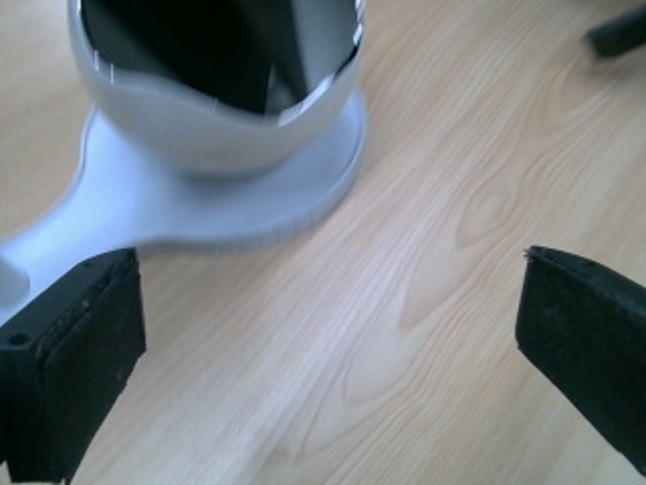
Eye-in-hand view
distance camera to the point at 580,459: 0.18 meters
the point at 152,328 depth: 0.20 meters
the point at 200,128 depth value: 0.17 meters
distance from the point at 152,328 to the point at 580,459: 0.19 meters
Distance (the point at 321,378, the point at 566,431): 0.10 meters
the point at 491,374 camera depth: 0.19 meters
